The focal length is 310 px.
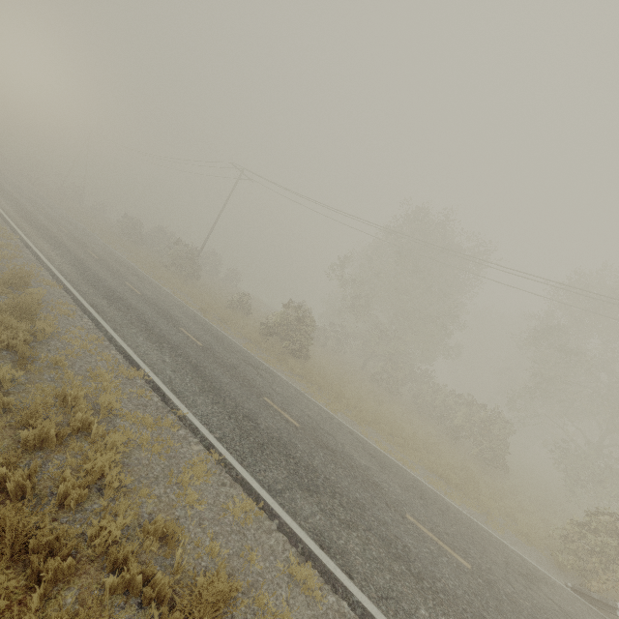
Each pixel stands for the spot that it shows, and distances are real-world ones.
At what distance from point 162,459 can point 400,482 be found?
25.9 feet

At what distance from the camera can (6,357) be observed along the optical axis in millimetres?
7227

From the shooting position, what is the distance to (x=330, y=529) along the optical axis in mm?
6730

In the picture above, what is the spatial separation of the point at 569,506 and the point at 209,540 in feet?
76.1

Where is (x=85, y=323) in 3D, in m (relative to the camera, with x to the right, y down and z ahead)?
(-7.81, 0.49, 10.80)

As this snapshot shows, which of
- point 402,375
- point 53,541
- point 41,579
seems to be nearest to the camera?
point 41,579

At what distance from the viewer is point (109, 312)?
12.3 metres

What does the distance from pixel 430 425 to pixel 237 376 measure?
15.6 m

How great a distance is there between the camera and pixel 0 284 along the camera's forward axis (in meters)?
10.2

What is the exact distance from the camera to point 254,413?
10.0 m

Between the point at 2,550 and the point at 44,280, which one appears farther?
the point at 44,280

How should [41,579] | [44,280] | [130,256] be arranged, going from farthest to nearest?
[130,256] > [44,280] > [41,579]

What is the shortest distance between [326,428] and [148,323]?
857cm

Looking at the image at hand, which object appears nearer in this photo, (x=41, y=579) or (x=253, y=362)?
(x=41, y=579)

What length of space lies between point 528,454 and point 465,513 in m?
28.1

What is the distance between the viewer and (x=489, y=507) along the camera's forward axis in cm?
1217

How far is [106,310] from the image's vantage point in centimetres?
1238

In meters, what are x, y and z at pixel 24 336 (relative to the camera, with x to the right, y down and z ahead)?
(-7.43, 0.69, 8.08)

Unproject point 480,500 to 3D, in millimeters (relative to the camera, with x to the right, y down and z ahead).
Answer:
(7213, 8072, 13078)

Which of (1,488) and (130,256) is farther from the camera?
(130,256)

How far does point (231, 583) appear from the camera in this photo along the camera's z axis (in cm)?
416

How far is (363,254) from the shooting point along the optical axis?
3136 cm
